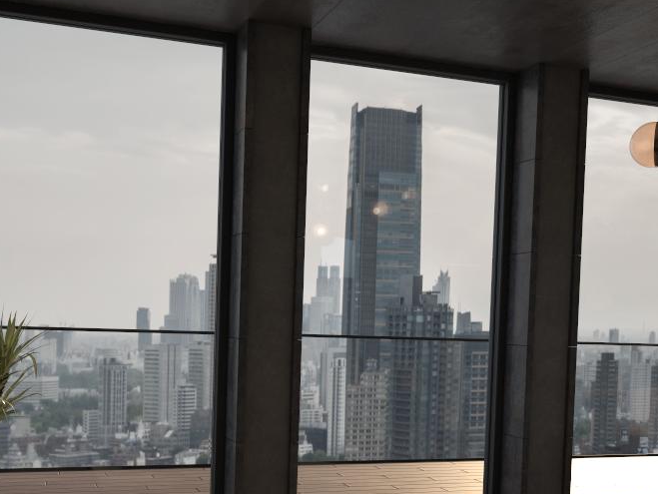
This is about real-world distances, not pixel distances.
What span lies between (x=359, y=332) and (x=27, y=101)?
2380 millimetres

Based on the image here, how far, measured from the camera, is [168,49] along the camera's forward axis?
5.30 m

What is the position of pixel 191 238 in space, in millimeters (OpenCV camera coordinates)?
(-817, -51, 5261)

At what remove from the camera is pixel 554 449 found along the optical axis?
573 cm

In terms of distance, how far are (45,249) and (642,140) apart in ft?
10.4

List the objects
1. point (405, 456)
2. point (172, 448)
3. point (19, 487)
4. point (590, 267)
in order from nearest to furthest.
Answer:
point (19, 487), point (172, 448), point (405, 456), point (590, 267)

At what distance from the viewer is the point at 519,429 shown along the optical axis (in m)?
5.66

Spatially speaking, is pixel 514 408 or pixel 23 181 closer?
pixel 23 181

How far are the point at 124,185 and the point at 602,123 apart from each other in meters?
3.34

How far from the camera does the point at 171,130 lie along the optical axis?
5.27 meters

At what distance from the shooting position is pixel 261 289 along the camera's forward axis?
5.11 meters

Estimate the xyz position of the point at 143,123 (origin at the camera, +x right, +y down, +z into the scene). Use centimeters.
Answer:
(-108, -71, 521)

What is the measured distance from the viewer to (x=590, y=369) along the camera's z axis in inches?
243

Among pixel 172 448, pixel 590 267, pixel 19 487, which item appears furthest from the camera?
pixel 590 267

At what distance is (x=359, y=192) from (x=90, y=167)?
166 centimetres

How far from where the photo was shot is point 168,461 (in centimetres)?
511

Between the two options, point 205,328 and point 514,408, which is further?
point 514,408

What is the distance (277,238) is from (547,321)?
191 centimetres

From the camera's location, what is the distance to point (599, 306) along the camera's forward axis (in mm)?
6233

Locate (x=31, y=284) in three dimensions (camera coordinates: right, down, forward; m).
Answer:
(-1.67, 0.21, 4.93)

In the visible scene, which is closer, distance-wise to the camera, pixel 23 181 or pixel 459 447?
pixel 23 181

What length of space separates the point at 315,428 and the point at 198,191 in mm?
1624

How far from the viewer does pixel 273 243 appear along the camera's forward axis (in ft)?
16.9
